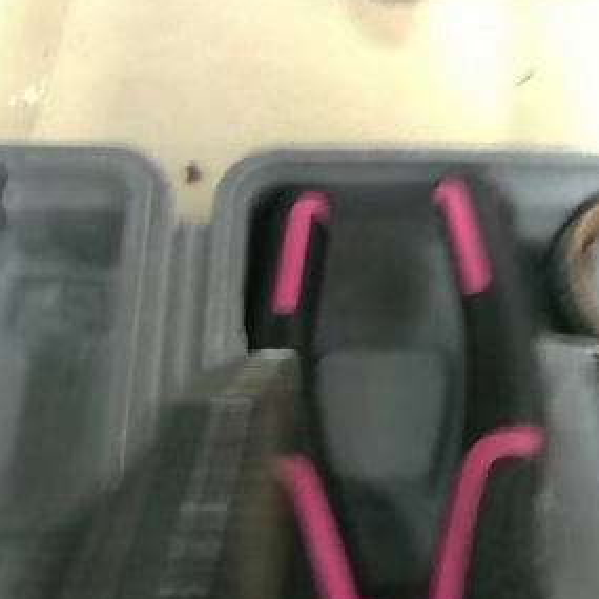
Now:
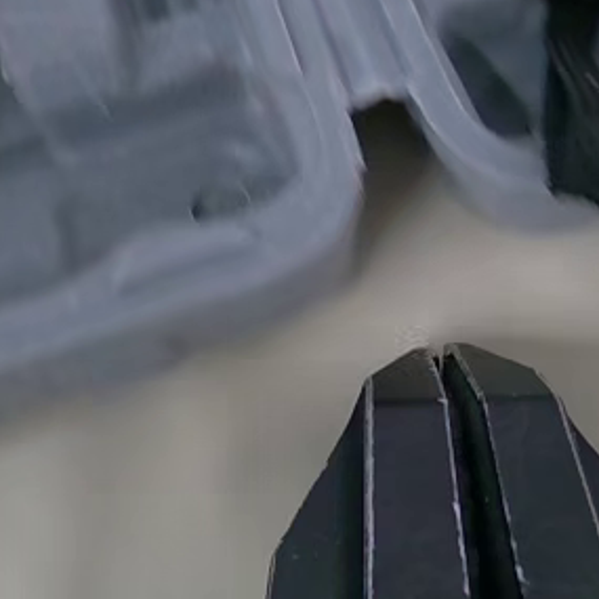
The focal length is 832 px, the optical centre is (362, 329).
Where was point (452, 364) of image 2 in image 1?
on the gripper
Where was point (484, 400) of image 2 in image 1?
on the gripper
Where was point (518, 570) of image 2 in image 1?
on the gripper
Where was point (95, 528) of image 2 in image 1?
out of view
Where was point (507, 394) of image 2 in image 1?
on the gripper
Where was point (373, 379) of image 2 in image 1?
on the gripper
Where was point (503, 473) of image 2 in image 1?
on the gripper
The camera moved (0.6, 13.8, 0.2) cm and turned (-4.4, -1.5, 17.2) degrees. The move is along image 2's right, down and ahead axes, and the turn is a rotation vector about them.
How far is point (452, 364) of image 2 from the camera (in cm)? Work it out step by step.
Match in image 1: it moves with the camera, so can't triangulate
Depth ≈ 8.9 cm
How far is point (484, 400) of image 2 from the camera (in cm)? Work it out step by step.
Match in image 1: it moves with the camera, so can't triangulate
Depth ≈ 7.7 cm
